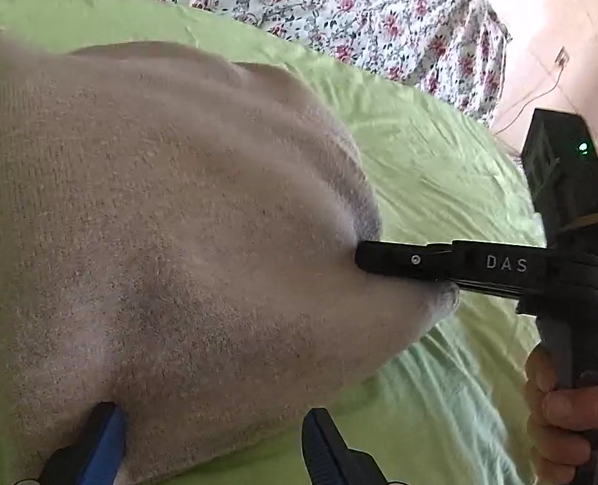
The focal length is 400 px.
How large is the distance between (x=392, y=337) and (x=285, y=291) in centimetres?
6.6

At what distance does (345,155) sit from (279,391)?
0.150 m

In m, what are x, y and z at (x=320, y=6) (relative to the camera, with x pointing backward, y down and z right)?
(-0.598, -0.406, 0.058)

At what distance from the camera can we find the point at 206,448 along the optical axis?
0.112 meters

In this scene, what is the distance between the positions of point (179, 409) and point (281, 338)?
1.75 inches

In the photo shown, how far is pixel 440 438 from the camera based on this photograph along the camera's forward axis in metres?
0.184

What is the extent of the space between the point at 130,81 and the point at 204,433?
0.152 metres

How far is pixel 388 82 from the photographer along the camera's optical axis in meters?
0.723

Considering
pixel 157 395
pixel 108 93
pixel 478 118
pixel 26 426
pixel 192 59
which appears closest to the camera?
pixel 26 426

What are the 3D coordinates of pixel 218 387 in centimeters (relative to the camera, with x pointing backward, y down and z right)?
(-11.8, 4.6, -2.5)

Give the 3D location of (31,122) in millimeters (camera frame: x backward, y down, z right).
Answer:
(-111, -46, -88)

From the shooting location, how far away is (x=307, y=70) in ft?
1.783

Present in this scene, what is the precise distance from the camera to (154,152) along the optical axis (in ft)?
0.453

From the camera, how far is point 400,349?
0.187 metres

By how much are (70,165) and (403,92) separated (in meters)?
0.726

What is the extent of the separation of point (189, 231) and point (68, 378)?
0.063 meters

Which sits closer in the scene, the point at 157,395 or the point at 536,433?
the point at 157,395

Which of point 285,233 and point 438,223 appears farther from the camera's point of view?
point 438,223

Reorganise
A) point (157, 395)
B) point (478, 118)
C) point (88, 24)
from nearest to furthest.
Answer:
point (157, 395)
point (88, 24)
point (478, 118)

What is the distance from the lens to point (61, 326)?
89 millimetres

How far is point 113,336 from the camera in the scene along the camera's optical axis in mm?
99

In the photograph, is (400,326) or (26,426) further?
(400,326)

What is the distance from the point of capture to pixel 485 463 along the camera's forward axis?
196mm
